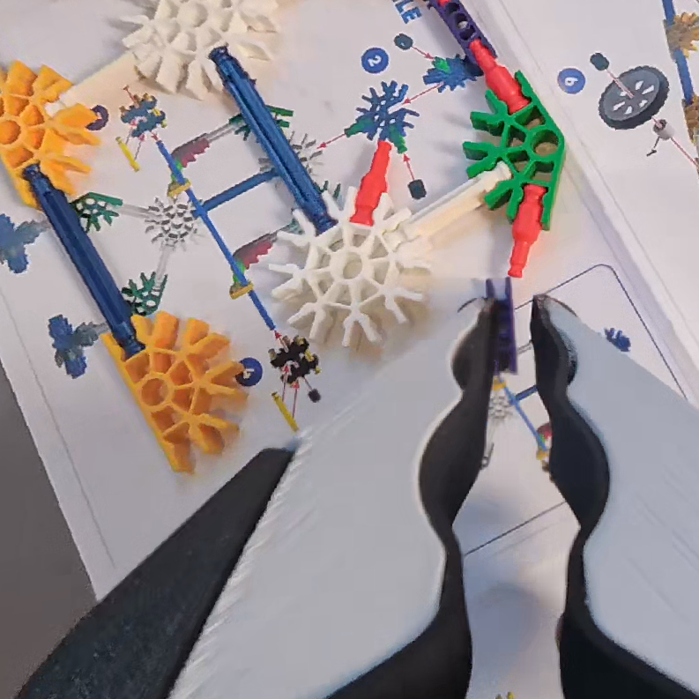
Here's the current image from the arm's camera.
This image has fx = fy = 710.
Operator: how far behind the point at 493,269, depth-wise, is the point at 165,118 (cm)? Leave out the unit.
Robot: 3.1
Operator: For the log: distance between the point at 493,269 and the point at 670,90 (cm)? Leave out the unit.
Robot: 6.1
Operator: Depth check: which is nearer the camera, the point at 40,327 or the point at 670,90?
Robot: point at 670,90
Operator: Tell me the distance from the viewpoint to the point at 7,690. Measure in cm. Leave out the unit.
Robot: 18.3
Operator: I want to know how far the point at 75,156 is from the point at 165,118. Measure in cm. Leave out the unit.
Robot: 2.4
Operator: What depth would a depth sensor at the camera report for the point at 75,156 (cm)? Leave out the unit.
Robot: 20.2
